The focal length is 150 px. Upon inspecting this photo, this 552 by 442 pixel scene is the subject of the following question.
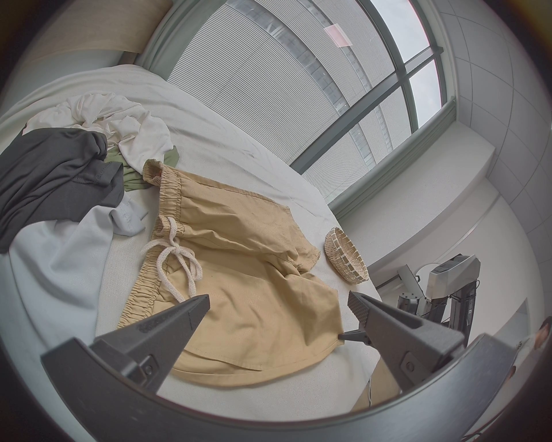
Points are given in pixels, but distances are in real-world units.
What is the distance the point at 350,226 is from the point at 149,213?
2.156 m

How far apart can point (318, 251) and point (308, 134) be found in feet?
4.039

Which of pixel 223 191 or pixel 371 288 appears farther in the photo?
pixel 371 288

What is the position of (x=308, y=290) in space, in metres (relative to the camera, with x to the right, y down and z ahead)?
(0.066, 0.139, 0.278)

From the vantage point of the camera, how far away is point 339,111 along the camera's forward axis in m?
1.154

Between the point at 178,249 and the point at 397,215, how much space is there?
217.2cm

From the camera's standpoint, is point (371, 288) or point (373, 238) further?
point (373, 238)

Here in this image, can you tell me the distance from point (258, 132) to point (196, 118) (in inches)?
29.12

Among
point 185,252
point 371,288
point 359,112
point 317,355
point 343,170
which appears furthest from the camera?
point 343,170

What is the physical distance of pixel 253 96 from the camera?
0.919 m

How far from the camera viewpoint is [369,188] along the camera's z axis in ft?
5.593

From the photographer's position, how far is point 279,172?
873 millimetres

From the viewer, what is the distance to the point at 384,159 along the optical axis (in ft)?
4.809

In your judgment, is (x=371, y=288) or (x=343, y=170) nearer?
(x=371, y=288)

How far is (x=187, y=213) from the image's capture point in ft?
0.610

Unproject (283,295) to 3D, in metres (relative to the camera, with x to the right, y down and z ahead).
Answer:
(0.018, 0.150, 0.279)

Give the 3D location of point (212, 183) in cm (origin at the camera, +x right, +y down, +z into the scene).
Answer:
(-14.8, -8.8, 33.1)

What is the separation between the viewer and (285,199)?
2.089ft

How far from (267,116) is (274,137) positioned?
20.2 centimetres

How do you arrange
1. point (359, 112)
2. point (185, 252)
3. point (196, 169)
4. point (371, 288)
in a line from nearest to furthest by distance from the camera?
1. point (185, 252)
2. point (196, 169)
3. point (371, 288)
4. point (359, 112)

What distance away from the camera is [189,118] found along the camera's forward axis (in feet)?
1.525

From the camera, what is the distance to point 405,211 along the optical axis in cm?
149.1

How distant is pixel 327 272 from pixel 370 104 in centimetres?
152.9
